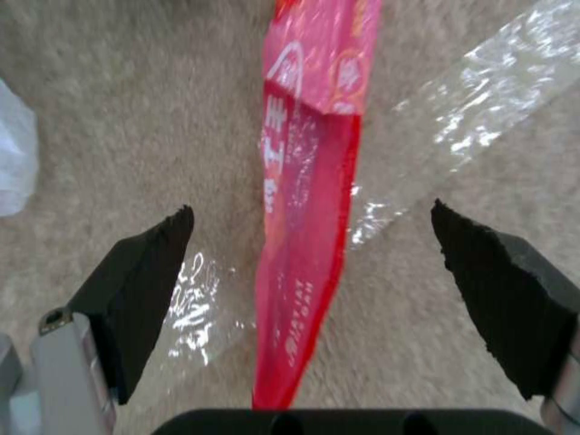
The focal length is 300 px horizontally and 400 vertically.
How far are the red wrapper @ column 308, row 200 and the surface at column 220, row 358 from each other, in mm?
76 mm
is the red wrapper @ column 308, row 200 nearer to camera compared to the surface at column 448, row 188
Yes
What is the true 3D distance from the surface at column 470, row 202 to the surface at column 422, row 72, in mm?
59 mm
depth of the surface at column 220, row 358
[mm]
149 mm
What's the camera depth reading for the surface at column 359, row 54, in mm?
122 mm
